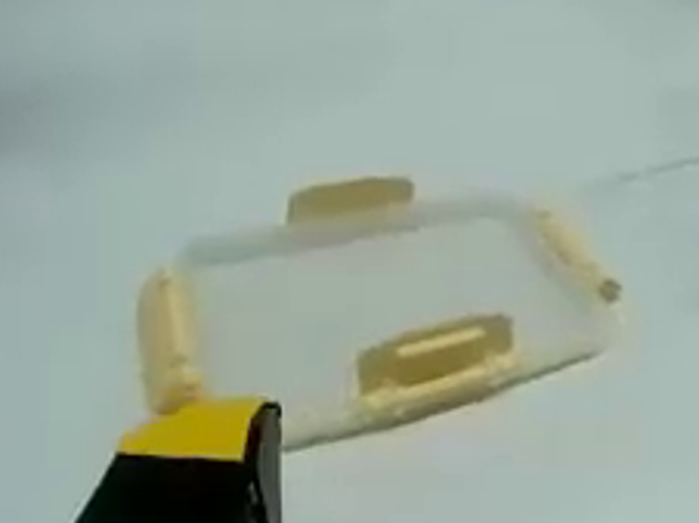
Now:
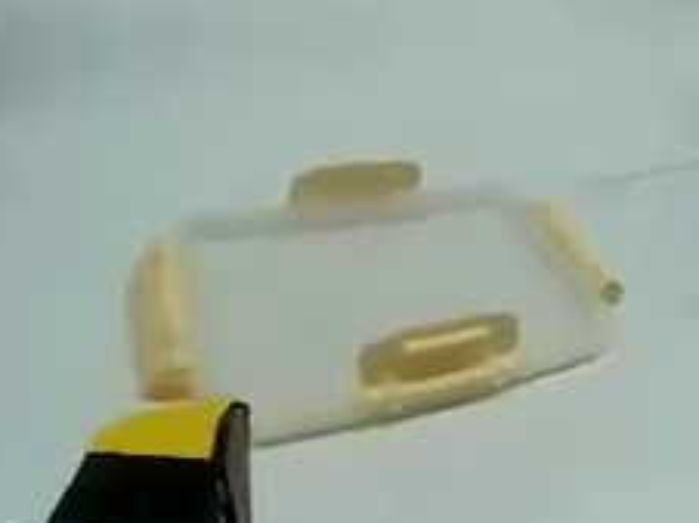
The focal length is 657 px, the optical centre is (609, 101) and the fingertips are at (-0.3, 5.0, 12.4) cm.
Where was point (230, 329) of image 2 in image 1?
[234, 346]
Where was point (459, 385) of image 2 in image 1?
[457, 386]
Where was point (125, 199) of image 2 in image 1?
[130, 230]
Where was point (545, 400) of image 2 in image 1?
[545, 398]
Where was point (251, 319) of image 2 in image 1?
[254, 336]
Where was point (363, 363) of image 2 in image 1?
[360, 369]
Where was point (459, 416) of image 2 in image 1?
[459, 417]
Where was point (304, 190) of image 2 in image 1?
[302, 208]
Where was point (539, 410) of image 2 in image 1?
[540, 408]
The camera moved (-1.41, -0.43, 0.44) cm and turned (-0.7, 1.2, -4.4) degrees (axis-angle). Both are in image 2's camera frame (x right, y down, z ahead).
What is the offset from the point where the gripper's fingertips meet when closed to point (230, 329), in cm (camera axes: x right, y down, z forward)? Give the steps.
Match in image 1: (234, 346)
Lens distortion: too large to triangulate
Depth by eye ≈ 20.5 cm
Right of the camera ≈ -14.2 cm
Down from the camera ≈ 8.5 cm
From the fingertips = (right, down, depth) - fingertips = (-14.2, 8.5, 20.5) - (-0.3, 5.0, 12.4) = (-13.9, 3.5, 8.1) cm
Between the fingers? no
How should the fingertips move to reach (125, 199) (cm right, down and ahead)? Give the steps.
Match in image 1: (130, 230)
Lens distortion: too large to triangulate
Depth by eye ≈ 23.5 cm
Right of the camera ≈ -21.9 cm
Down from the camera ≈ 4.4 cm
From the fingertips = (right, down, depth) - fingertips = (-21.9, 4.4, 23.5) - (-0.3, 5.0, 12.4) = (-21.6, -0.6, 11.1) cm
Between the fingers? no
